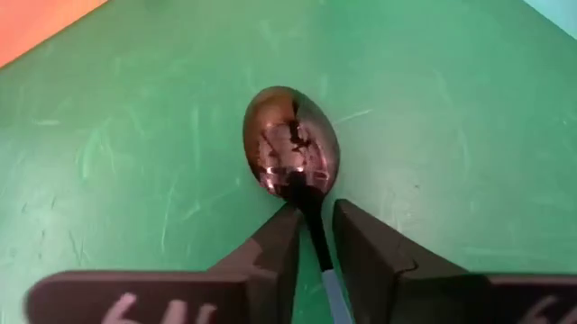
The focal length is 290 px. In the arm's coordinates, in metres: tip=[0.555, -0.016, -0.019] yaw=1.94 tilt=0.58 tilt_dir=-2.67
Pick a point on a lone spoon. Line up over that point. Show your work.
Lone spoon: at (290, 146)
Where the gripper would land: (320, 213)
Error right in the picture ≈ -0.009 m
Error up in the picture ≈ 0.021 m
Picture right, in the arm's axes = (cos(yaw), sin(yaw)) = (cos(1.94), sin(1.94)) = (-0.361, 0.933)
Picture up, in the arm's axes = (-sin(yaw), cos(yaw)) = (-0.933, -0.361)
Move = error right * picture right + error up * picture up = -0.009 * (-0.361, 0.933) + 0.021 * (-0.933, -0.361) = (-0.016, -0.016) m
New position = tip + move = (0.555, -0.016) + (-0.016, -0.016) = (0.539, -0.032) m
Distance to move = sqrt((-0.016)^2 + (-0.016)^2) = 0.023 m
Lined up already (within 0.02 m)? 0.023 >= 0.02, so no
